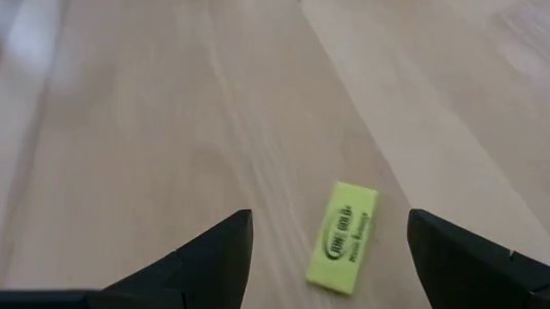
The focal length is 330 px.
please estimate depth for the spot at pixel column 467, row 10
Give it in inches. Roughly 8.6in.
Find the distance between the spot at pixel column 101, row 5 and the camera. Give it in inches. Roughly 11.9in from the viewpoint.
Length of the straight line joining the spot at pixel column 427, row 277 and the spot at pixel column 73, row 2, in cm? I get 36.0cm.
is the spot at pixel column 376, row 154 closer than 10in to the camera Yes.
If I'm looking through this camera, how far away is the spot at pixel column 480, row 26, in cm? 20.8cm, roughly.
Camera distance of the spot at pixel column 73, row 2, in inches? The camera is 12.3in from the spot at pixel column 73, row 2.
